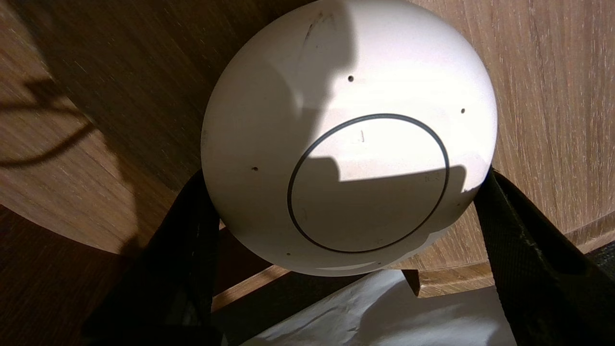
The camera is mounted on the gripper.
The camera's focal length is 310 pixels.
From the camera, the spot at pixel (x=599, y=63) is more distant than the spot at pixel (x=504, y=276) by 52mm.
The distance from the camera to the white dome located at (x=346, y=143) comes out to 76mm.
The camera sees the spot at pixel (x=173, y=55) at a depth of 115mm.
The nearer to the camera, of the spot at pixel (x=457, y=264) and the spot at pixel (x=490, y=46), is the spot at pixel (x=490, y=46).
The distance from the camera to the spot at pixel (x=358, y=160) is 79mm.
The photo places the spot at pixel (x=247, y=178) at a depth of 81mm.
